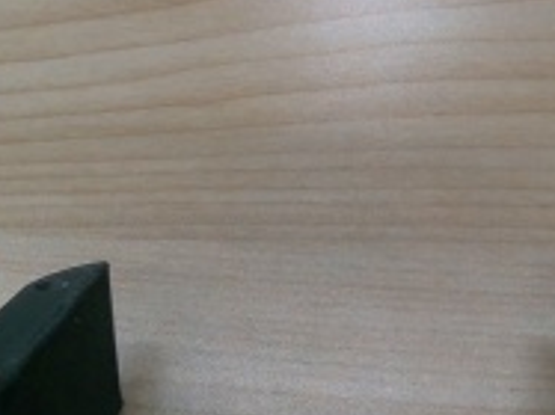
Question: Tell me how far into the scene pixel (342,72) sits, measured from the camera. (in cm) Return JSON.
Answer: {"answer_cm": 13.9}

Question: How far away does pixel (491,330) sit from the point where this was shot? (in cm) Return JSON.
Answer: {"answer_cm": 10.6}

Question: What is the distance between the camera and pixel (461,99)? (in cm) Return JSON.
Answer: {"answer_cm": 13.4}

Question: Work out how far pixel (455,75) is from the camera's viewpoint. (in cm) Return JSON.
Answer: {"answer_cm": 13.8}

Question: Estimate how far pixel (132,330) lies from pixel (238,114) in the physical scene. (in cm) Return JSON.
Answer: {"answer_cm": 5.0}

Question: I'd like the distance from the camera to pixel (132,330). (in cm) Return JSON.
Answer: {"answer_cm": 10.8}

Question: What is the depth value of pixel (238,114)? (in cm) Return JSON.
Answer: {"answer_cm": 13.4}

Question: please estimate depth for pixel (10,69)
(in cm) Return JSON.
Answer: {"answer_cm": 14.3}

